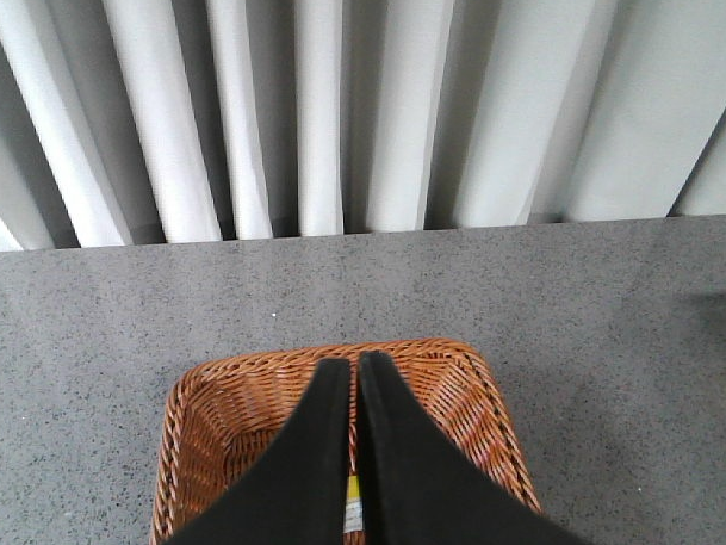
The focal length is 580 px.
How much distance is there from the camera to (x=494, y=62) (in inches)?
21.12

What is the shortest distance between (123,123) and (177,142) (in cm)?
6.2

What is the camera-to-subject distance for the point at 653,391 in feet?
1.759

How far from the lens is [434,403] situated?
48.4cm

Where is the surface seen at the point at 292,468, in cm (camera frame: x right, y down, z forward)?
(-0.9, 2.4, 7.4)

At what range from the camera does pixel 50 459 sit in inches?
18.39

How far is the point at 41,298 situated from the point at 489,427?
1.442 ft

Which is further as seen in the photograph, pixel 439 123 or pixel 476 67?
pixel 439 123

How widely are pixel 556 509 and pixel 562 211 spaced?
0.373m

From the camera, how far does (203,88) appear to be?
53.6 centimetres

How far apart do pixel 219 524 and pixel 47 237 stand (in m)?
0.657

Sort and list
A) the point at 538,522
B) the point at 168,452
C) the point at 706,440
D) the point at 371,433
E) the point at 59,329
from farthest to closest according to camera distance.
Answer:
the point at 59,329 > the point at 706,440 > the point at 168,452 > the point at 371,433 > the point at 538,522

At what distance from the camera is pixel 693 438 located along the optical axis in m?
0.504

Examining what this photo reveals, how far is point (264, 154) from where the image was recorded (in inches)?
22.85

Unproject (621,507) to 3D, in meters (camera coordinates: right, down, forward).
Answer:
(0.198, 0.180, 0.460)

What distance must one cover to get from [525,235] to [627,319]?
14.4cm

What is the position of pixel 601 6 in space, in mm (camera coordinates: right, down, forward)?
(206, -230, 498)

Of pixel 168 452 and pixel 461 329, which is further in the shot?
pixel 461 329

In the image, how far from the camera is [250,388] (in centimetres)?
46.1

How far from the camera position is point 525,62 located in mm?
528

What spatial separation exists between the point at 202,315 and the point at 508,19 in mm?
392

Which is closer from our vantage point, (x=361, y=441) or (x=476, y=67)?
(x=361, y=441)

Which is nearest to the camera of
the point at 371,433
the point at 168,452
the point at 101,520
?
the point at 371,433
